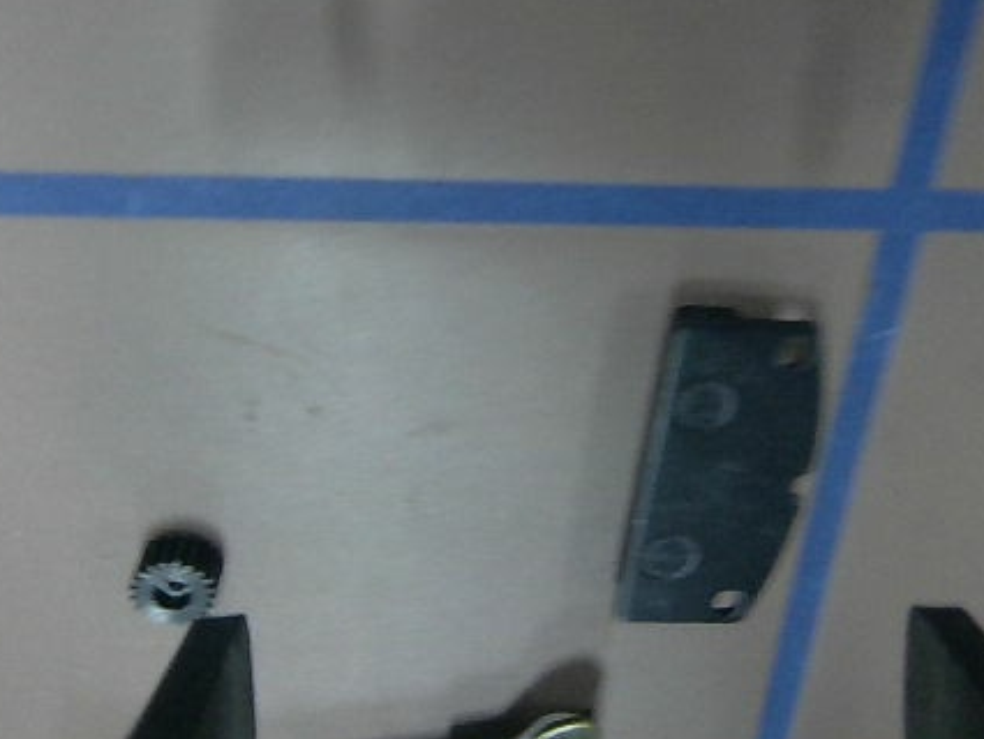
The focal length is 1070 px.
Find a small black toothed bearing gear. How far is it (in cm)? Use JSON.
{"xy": [176, 576], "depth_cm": 26.2}
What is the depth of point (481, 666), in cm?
29.3
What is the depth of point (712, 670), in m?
0.299
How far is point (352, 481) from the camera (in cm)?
26.4
